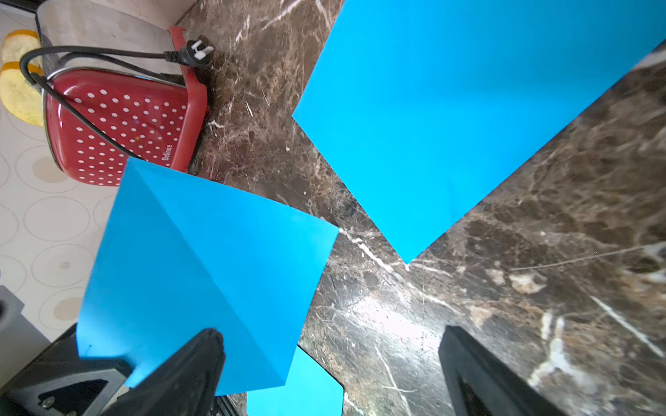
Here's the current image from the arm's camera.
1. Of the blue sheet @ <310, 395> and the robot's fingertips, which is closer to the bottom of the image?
The blue sheet @ <310, 395>.
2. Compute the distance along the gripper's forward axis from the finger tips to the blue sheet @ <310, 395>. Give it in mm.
~95 millimetres.
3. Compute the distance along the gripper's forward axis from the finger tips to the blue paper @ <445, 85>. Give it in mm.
~117 millimetres.
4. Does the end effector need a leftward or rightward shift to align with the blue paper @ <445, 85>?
Right.
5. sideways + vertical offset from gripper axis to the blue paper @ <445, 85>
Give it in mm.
Right by 77 millimetres, up by 86 millimetres.
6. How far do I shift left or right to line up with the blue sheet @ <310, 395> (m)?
Left by 0.026 metres.
